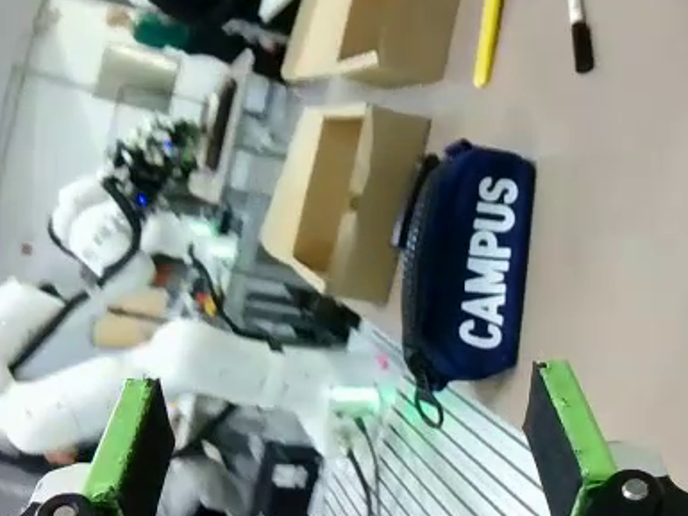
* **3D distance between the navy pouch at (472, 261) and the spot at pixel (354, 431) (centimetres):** 57.3
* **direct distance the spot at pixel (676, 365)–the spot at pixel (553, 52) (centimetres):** 32.1
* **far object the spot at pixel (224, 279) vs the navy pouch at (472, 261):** spot at pixel (224, 279)
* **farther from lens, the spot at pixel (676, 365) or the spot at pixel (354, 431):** spot at pixel (354, 431)
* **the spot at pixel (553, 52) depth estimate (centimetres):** 56.6
